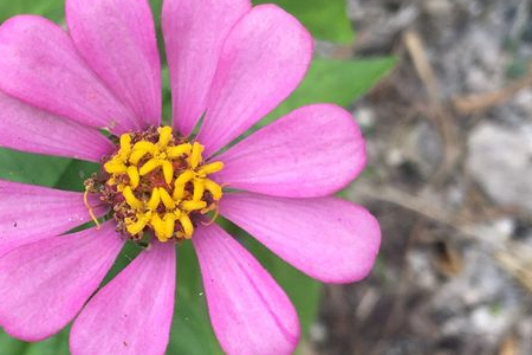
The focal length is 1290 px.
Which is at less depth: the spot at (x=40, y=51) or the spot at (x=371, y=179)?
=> the spot at (x=40, y=51)
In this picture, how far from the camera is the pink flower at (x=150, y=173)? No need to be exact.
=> 17 cm
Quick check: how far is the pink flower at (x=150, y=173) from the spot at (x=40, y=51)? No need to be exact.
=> 2 cm
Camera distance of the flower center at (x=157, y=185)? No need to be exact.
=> 17 cm
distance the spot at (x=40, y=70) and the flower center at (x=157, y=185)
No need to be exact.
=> 2 cm
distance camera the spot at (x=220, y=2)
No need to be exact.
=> 16 cm
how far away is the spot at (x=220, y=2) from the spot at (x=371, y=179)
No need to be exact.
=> 12 cm
